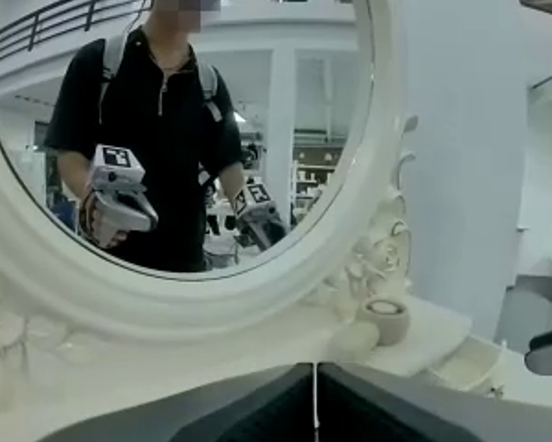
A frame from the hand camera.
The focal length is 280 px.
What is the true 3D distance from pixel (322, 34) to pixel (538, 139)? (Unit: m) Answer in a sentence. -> The 3D distance between pixel (322, 34) and pixel (538, 139) comes to 3.104 meters.
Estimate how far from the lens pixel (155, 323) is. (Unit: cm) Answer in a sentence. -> Pixel (155, 323) has a depth from the camera of 23.2 centimeters.
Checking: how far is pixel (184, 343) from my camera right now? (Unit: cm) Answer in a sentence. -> Pixel (184, 343) lies at roughly 25.3 centimeters from the camera.
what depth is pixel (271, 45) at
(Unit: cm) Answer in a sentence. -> The distance from the camera to pixel (271, 45) is 254.9 centimeters.
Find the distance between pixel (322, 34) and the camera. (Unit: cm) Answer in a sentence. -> The estimated depth of pixel (322, 34) from the camera is 246.9 centimeters.
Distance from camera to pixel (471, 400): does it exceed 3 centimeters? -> Yes
